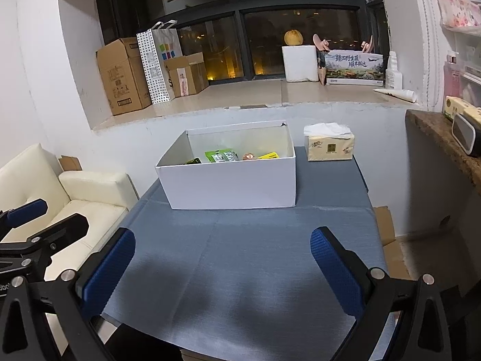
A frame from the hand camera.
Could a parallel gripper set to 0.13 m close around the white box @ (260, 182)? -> nope
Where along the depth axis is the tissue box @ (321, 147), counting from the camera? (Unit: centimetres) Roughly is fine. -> Its depth is about 52 cm.
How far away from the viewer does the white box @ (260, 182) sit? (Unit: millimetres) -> It's 400 mm away.
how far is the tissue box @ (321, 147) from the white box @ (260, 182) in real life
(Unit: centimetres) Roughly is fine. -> 24 cm or so.
